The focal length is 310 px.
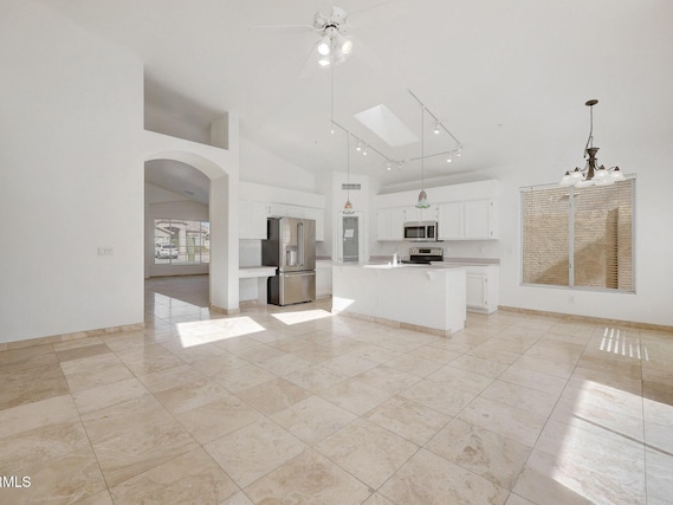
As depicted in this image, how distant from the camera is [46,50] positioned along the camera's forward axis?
3824 millimetres

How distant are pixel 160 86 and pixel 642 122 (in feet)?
24.3

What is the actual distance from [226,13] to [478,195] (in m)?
5.31

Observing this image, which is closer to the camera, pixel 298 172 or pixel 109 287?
pixel 109 287

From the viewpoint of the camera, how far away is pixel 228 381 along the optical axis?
9.53ft

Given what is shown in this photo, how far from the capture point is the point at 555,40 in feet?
11.0

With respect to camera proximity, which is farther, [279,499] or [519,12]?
[519,12]

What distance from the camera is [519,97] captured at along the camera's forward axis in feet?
14.2

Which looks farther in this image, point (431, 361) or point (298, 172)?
point (298, 172)

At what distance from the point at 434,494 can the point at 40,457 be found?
90.6 inches

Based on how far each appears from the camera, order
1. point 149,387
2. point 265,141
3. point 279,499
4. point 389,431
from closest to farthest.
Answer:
point 279,499 < point 389,431 < point 149,387 < point 265,141

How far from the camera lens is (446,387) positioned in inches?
113

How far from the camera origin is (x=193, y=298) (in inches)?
294

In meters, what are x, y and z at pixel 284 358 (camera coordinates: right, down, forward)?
(-0.60, 1.20, 3.52)

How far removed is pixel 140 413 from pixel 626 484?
122 inches

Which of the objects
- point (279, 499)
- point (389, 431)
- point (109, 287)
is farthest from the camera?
point (109, 287)

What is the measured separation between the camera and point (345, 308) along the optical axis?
569 cm

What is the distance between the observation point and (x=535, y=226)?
20.5 ft

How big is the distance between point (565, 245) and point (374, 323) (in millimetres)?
3903

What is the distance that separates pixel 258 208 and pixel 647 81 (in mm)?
6142

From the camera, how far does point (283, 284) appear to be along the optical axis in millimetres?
6661

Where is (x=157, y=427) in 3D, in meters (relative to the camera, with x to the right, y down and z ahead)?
(-1.26, 1.23, 2.15)

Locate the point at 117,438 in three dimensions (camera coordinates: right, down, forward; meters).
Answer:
(-1.46, 1.24, 2.03)
